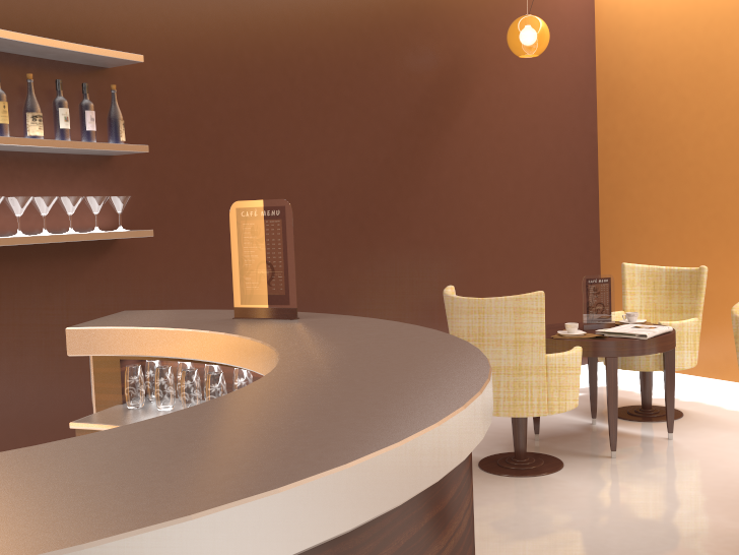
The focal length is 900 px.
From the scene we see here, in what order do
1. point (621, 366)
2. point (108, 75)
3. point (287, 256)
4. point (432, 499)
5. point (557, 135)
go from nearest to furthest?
point (432, 499) → point (287, 256) → point (108, 75) → point (621, 366) → point (557, 135)

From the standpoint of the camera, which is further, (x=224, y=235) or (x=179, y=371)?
(x=224, y=235)

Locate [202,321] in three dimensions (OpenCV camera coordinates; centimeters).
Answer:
(-58, 15, 315)

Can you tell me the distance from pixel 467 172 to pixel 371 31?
4.26 ft

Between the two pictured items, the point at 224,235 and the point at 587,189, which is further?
the point at 587,189

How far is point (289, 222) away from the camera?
3086 millimetres

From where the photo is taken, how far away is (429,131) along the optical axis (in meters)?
6.49

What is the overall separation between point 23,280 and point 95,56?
3.63 feet

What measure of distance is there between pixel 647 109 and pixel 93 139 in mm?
4493

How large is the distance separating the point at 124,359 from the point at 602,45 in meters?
5.53

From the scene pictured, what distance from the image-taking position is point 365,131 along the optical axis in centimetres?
612

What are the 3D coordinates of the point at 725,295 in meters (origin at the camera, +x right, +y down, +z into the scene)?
(2.63, 0.13, 6.60)

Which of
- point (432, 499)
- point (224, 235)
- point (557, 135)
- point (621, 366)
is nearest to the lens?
point (432, 499)

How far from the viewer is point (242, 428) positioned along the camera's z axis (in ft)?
5.08

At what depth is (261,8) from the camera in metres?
5.48

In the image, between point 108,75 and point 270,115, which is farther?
point 270,115

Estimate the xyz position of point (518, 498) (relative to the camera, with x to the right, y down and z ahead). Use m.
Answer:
(0.74, 1.10, 4.49)

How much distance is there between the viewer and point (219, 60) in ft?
17.2

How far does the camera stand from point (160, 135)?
4925 millimetres

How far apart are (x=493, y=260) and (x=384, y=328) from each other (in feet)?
14.0

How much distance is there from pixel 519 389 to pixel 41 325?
2397 millimetres

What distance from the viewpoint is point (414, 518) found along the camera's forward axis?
156 cm

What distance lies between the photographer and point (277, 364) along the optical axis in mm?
2190
